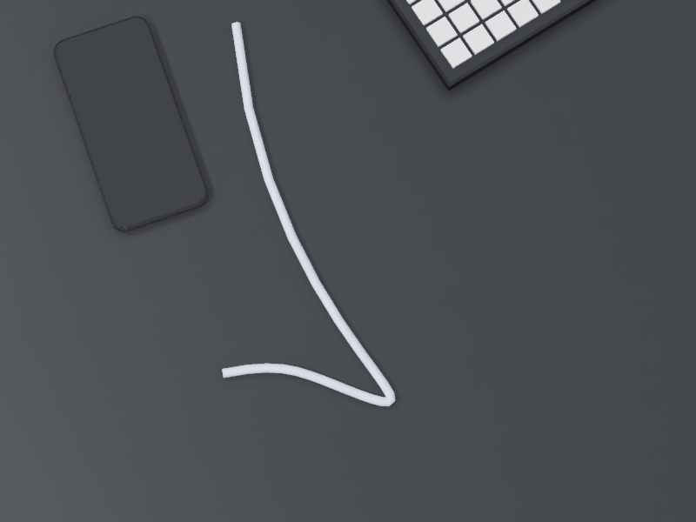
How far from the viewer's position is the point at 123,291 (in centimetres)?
193.6

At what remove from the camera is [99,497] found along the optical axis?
190.1cm

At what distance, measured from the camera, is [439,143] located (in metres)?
1.964

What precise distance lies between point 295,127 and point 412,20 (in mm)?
114

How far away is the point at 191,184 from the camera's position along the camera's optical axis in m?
1.947

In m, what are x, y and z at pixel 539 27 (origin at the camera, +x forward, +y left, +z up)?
(1.972, -0.137, 0.167)

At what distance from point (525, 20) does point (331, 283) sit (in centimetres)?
23.5

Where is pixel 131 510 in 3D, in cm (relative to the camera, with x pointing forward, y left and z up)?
(189.9, 14.9, -17.2)

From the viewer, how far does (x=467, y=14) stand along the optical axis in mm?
1970

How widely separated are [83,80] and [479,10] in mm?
287

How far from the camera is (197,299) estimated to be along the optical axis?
1.935m

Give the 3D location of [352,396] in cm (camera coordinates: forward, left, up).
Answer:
(191.5, -0.3, -9.4)

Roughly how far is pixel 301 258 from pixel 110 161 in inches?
6.01

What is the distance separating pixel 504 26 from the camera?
1.968m

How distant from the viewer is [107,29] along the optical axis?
197.4 centimetres

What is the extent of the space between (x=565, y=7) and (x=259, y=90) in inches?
8.92

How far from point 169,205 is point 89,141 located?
74 millimetres

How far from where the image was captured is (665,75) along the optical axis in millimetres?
1978
